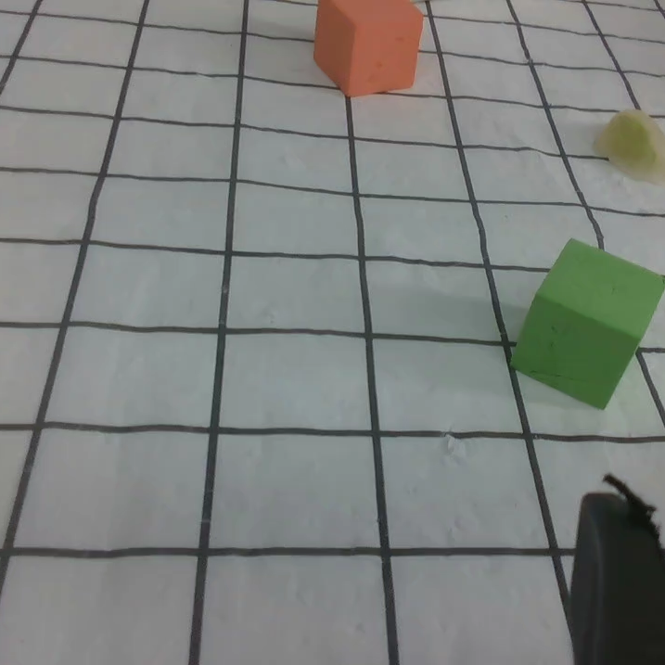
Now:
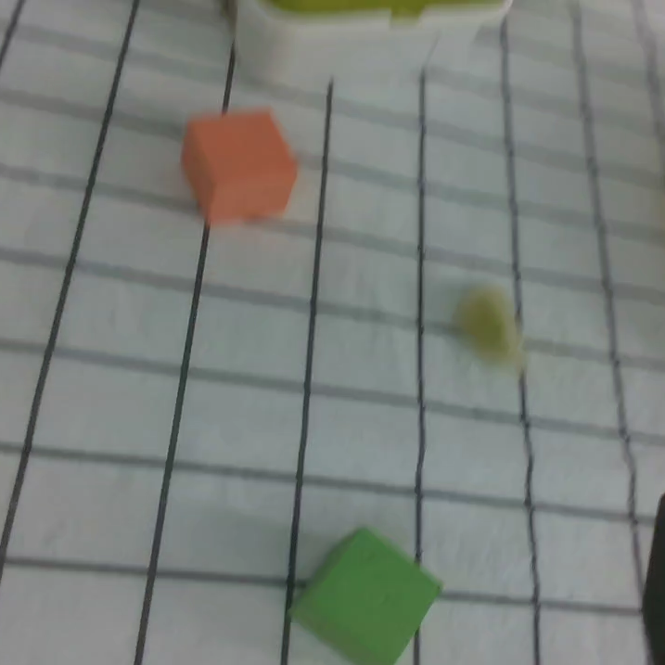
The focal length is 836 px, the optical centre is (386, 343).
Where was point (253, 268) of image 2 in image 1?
[398, 121]
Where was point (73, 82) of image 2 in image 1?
[210, 16]
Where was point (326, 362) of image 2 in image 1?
[485, 183]
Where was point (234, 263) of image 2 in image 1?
[379, 122]
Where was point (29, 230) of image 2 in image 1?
[195, 106]
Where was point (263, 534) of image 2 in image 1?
[467, 306]
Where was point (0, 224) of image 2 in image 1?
[169, 104]
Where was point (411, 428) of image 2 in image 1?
[584, 222]
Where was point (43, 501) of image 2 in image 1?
[251, 287]
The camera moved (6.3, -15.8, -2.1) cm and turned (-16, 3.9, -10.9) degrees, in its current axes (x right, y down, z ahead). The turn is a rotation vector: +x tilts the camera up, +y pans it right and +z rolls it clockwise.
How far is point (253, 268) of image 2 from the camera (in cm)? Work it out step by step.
Same point in image 1: (398, 121)
Lens distortion: small
Without the rotation = (398, 121) rotated by (16, -3.9, 10.9) degrees = (410, -153)
Shift in y = -153 − 268 = -421 px
Pixels from centre = -153 − 343 = -496 px
Depth = (focal length × move down − pixels from centre × move ahead) ÷ shift = (836 × (-15.8) − (-496) × (-2.1)) ÷ (-421) = (-13208.8 − 1041.6) ÷ (-421) = -14250.4 ÷ (-421) = 33.8 cm
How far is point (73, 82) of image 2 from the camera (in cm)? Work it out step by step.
Same point in image 1: (210, 16)
Lens distortion: small
Without the rotation = (210, 16) rotated by (16, -3.9, 10.9) degrees = (216, -344)
Shift in y = -344 − 82 = -426 px
Pixels from centre = -344 − 343 = -687 px
Depth = (focal length × move down − pixels from centre × move ahead) ÷ shift = (836 × (-15.8) − (-687) × (-2.1)) ÷ (-426) = (-13208.8 − 1442.7) ÷ (-426) = -14651.5 ÷ (-426) = 34.4 cm
